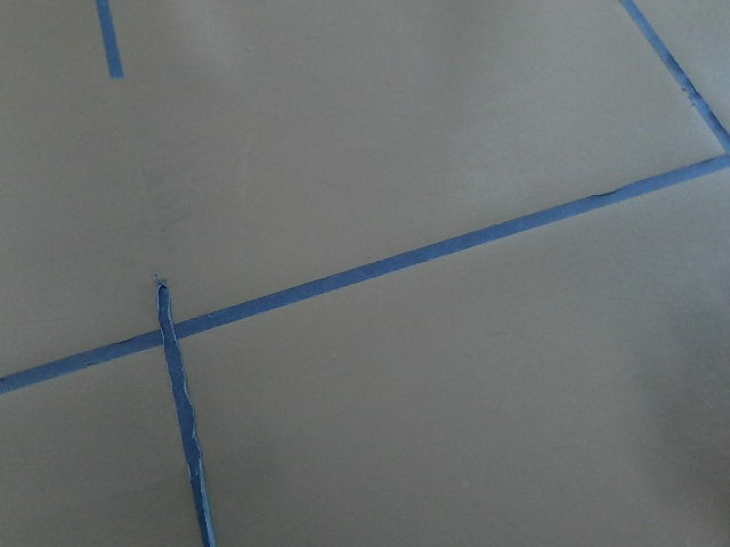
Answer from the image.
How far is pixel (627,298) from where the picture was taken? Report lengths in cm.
33.5
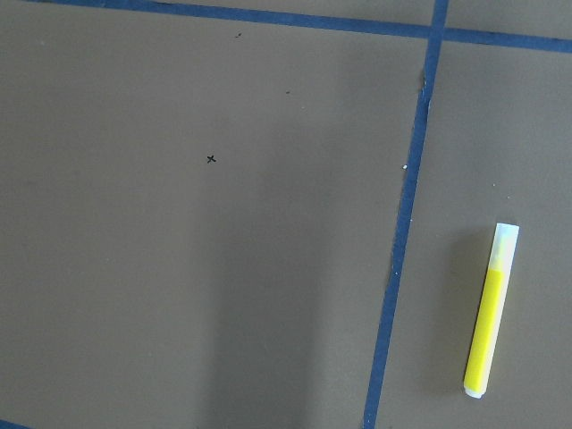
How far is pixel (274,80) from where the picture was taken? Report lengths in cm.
34.6
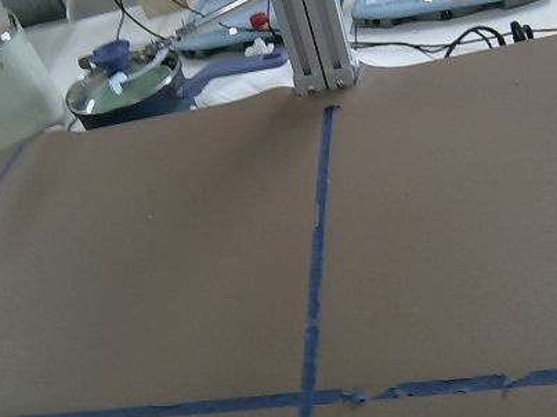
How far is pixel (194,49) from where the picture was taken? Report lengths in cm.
107.1
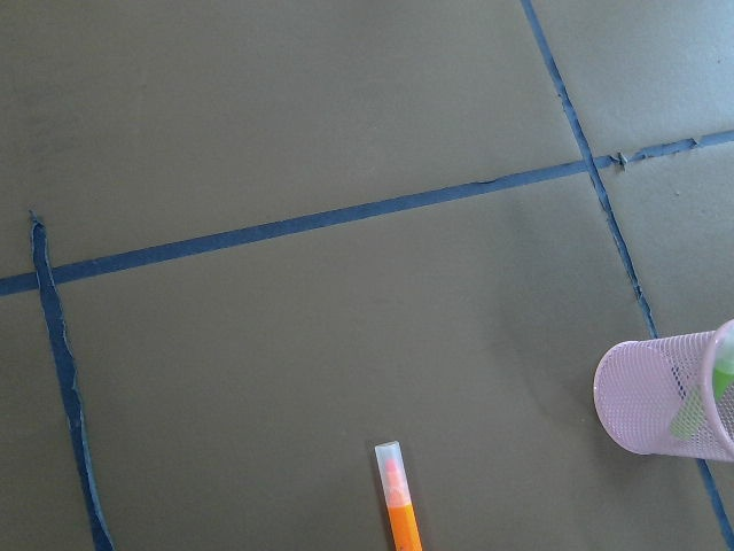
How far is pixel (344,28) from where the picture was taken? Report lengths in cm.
40.1
